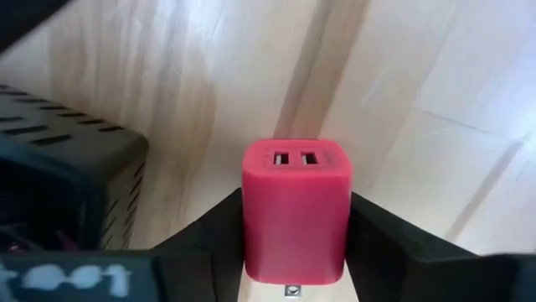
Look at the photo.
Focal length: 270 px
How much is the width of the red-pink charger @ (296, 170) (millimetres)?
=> 32
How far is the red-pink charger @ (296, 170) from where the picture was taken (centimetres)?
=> 7.9
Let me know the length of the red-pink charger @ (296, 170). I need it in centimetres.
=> 4.9
